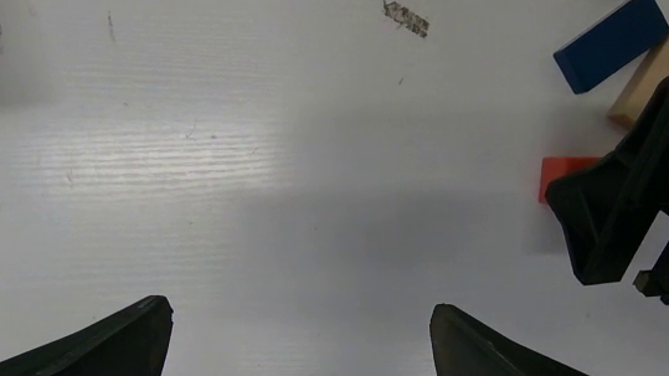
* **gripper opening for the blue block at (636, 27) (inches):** 1.1
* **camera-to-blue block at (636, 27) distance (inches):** 11.3
